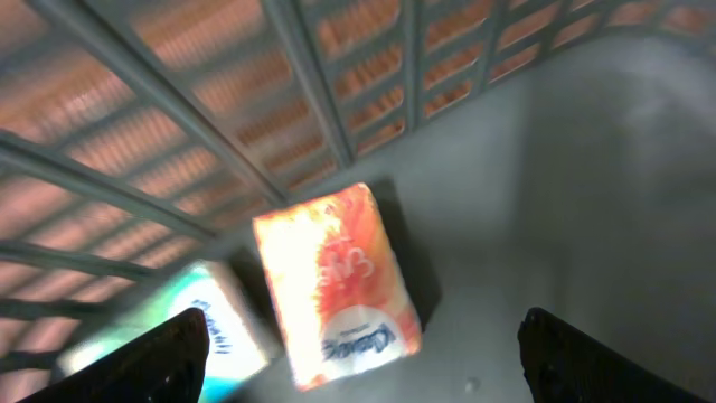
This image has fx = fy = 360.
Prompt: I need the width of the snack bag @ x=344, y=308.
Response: 5 centimeters.

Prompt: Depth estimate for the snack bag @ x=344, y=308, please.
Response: 14 centimeters.

